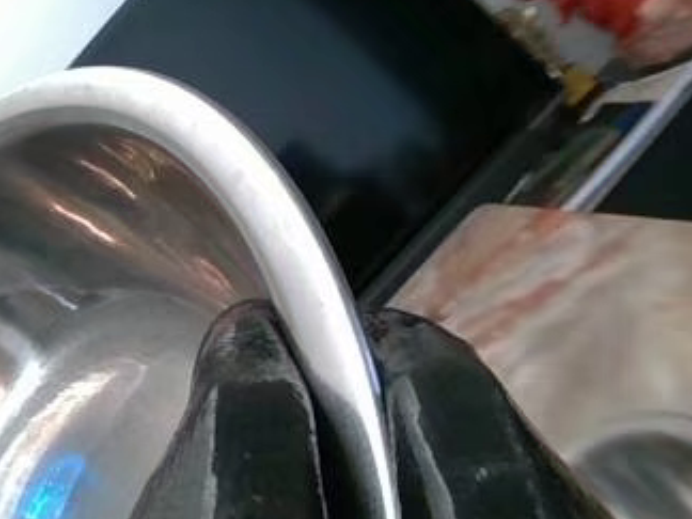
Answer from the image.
From the lens, the surface at [620, 176] is about 44.3 inches away.
A straight line from the surface at [620, 176] to the surface at [507, 276] would be 19.1 inches long.
The camera is separated from the surface at [82, 225] by 5.9 inches.
Checking the surface at [507, 276] against the surface at [616, 268], the one with less depth is the surface at [616, 268].
Measured from the camera, the farther of the surface at [41, 488] and the surface at [438, 268] is the surface at [438, 268].
Looking through the camera, the surface at [276, 379] is about 2.9 inches away.
